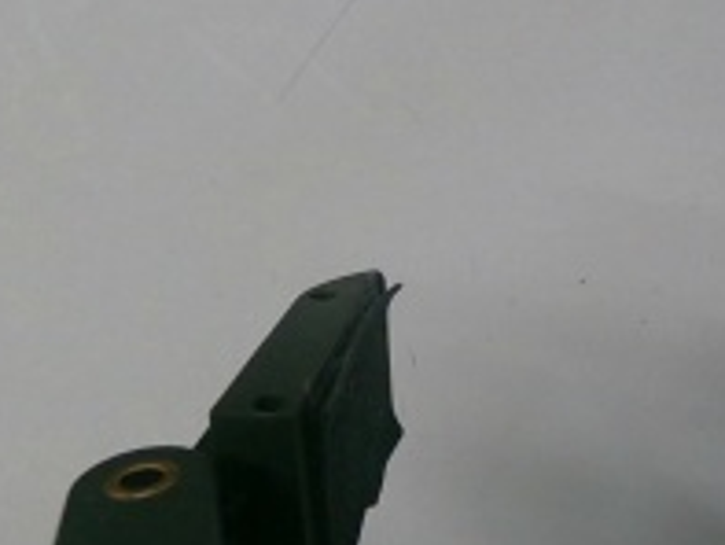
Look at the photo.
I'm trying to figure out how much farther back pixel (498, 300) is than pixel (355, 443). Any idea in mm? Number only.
71
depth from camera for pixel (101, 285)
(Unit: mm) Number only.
201
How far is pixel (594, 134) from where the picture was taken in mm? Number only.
170
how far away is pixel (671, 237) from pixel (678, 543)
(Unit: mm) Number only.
59
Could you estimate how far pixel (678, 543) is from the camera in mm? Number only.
113
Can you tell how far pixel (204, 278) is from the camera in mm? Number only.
189
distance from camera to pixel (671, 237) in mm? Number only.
146
